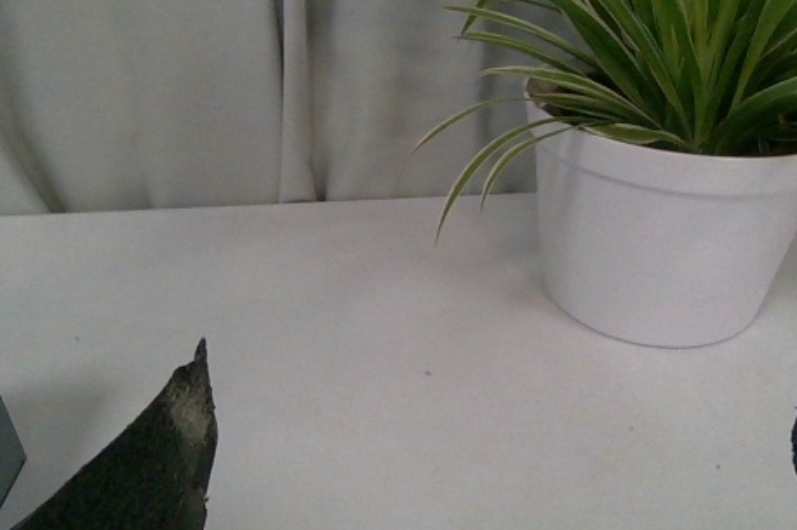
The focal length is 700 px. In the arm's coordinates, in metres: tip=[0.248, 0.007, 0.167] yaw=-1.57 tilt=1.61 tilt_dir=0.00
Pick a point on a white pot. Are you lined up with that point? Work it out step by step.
White pot: pixel (663, 242)
Spot straight below the gripper: below the image
Error right in the image ≈ 0.110 m
Error up in the image ≈ 0.246 m
Image right, in the arm's axes = (cos(yaw), sin(yaw)) = (cos(-1.57), sin(-1.57)) = (0.001, -1.000)
Image up, in the arm's axes = (-sin(yaw), cos(yaw)) = (1.000, 0.001)
Move = error right × image right + error up × image up = 0.110 × (0.001, -1.000) + 0.246 × (1.000, 0.001) = (0.246, -0.110) m
Target = tip + move = (0.248, 0.007) + (0.246, -0.110) = (0.494, -0.103) m
Length of the move = √(0.246² + (-0.110)²) = 0.269 m
Lined up (within 0.02 m)? 0.269 ≥ 0.02, so no
